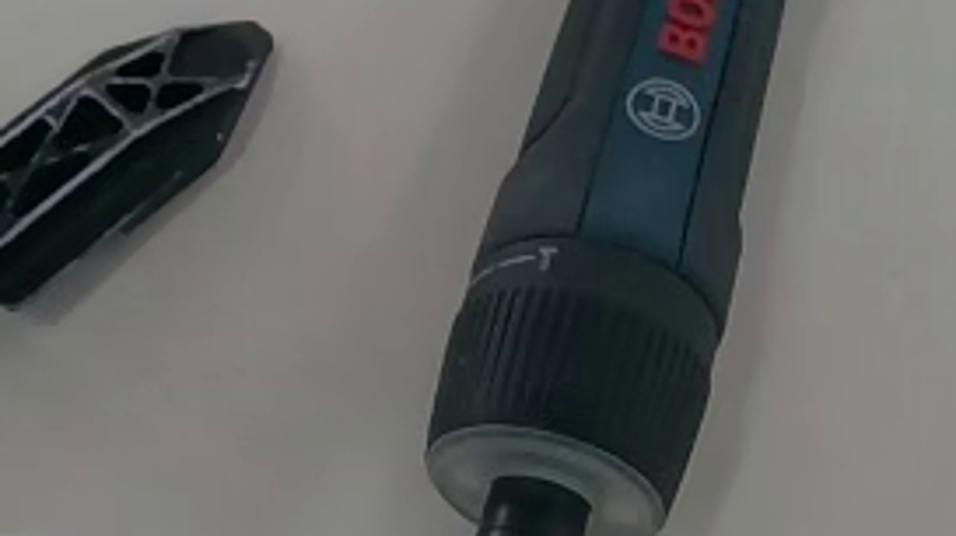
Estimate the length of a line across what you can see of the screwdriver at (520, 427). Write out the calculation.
True size ≈ 3.6 cm
Endpoints: (434, 402), (682, 476)
Size in pixels = sqrt((682 - 434)^2 + (476 - 402)^2) = 259 px
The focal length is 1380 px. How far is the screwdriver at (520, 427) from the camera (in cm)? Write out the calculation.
Distance = focal length * true size / size in pixels = 1380 * 3.6 / 259 = 19.2 cm
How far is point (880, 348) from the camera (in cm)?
21.4
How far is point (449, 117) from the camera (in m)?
0.236
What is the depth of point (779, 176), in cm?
22.9
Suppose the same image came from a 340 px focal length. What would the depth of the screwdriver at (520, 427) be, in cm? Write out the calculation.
Distance = focal length * true size / size in pixels = 340 * 3.6 / 259 = 4.7 cm
